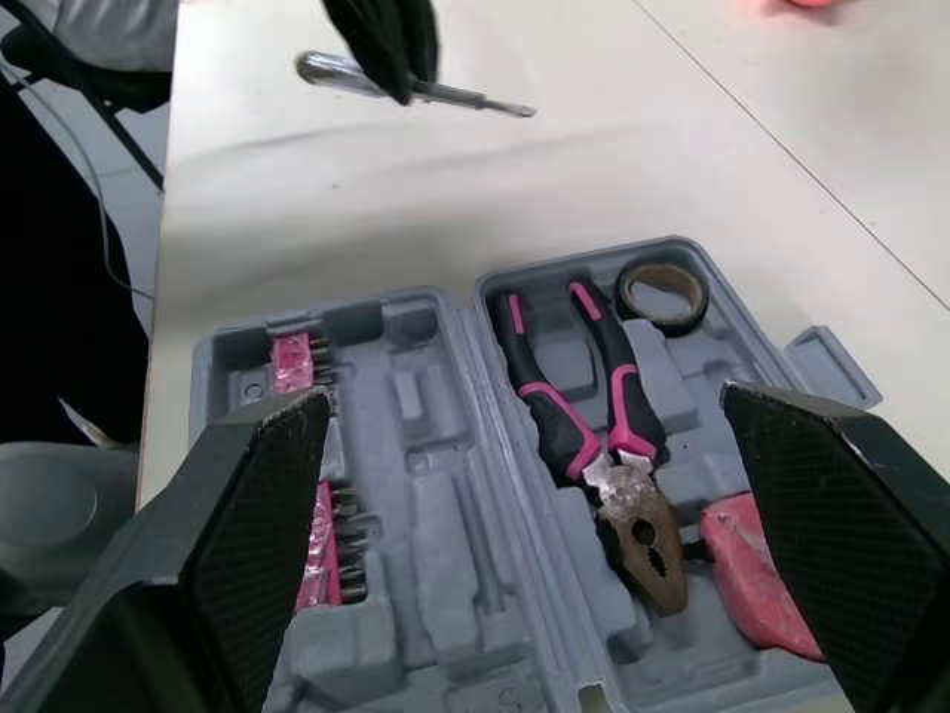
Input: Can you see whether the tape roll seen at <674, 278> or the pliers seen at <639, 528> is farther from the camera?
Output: the tape roll
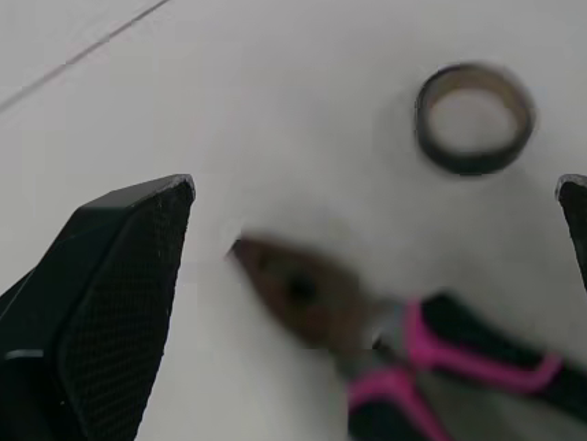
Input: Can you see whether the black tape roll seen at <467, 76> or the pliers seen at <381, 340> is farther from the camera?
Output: the black tape roll
